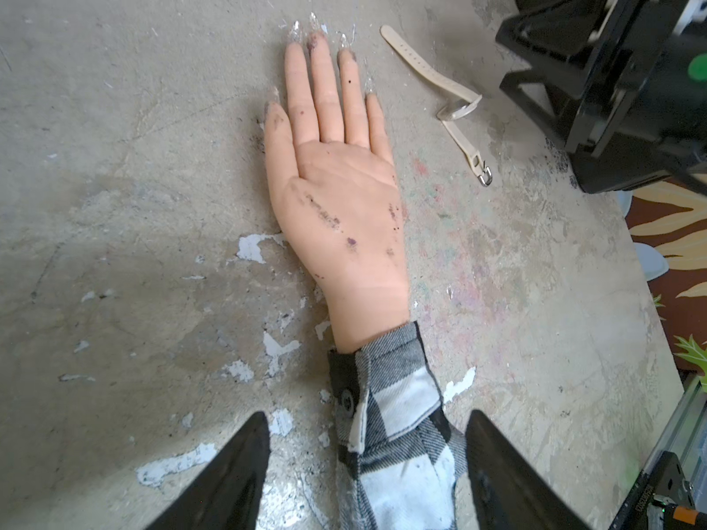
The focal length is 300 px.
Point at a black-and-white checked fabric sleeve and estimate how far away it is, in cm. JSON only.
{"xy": [402, 448], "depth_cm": 13.7}
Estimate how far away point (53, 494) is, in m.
0.116
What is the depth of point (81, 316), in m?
0.130
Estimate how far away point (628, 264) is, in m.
0.454
